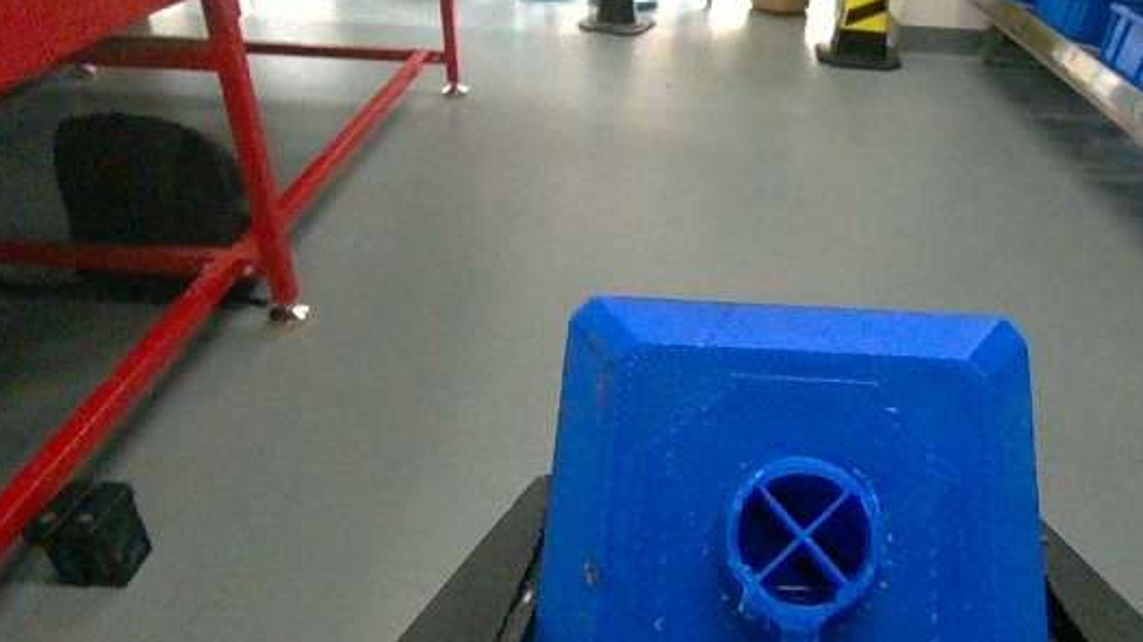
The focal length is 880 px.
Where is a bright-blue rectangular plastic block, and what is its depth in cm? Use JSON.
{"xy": [792, 582], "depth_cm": 6.7}
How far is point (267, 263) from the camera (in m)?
1.803
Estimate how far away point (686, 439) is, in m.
0.072
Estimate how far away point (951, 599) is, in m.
0.067
